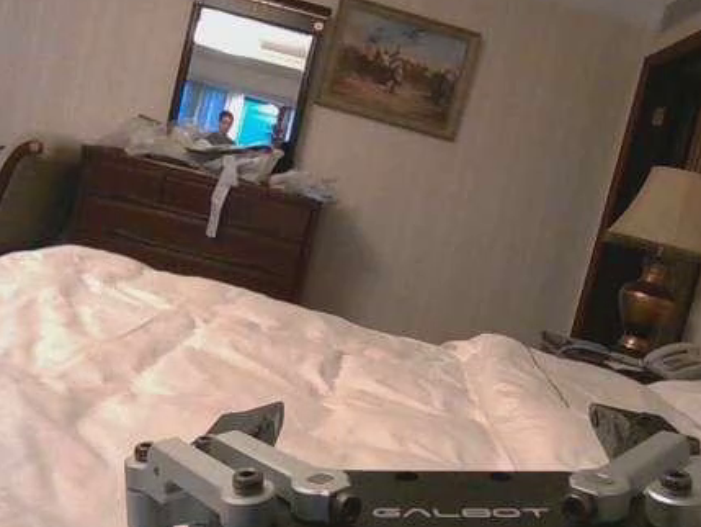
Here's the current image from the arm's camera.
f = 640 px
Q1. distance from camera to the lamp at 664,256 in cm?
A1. It's about 235 cm away.

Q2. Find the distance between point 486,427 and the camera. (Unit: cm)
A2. Maybe 104 cm.

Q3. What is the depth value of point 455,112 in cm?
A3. 364 cm or so.

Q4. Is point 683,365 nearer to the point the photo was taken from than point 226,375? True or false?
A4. False

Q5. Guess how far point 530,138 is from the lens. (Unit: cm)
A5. 366 cm from the camera.

